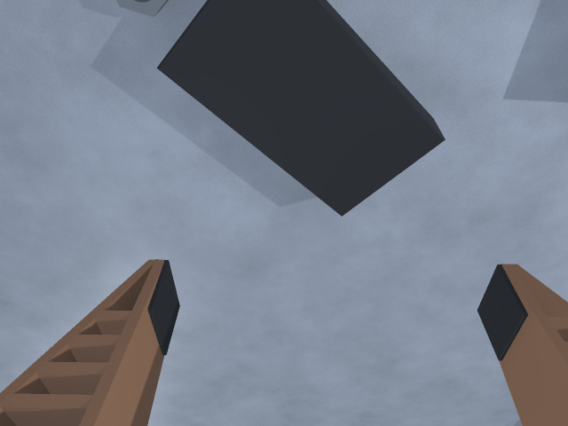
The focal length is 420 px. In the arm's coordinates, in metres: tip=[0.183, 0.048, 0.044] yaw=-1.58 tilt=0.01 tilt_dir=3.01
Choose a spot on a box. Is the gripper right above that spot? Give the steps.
Box: at (303, 94)
Where the gripper would land: (315, 103)
Error right in the picture ~ -0.006 m
Error up in the picture ~ 0.004 m
Picture right, in the arm's axes = (cos(yaw), sin(yaw)) = (cos(-1.58), sin(-1.58)) = (-0.009, -1.000)
Picture up, in the arm's axes = (-sin(yaw), cos(yaw)) = (1.000, -0.009)
Move = error right * picture right + error up * picture up = -0.006 * (-0.009, -1.000) + 0.004 * (1.000, -0.009) = (0.004, 0.006) m
New position = tip + move = (0.183, 0.048) + (0.004, 0.006) = (0.187, 0.054) m
Distance to move = sqrt(0.004**2 + 0.006**2) = 0.007 m
Lined up (within 0.02 m)? 0.007 < 0.02, so yes
